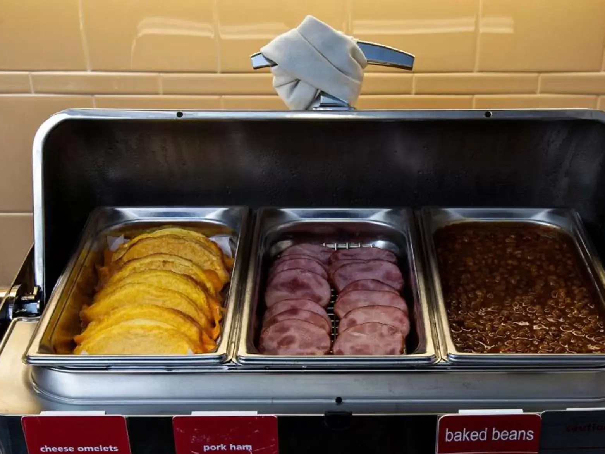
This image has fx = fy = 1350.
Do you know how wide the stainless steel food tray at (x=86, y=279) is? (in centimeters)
16.6 centimeters

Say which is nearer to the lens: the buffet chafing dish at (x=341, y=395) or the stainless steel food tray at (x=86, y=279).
the buffet chafing dish

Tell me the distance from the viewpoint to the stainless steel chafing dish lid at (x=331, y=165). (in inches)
52.5 inches

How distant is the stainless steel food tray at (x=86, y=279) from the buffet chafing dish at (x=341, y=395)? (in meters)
0.315 meters

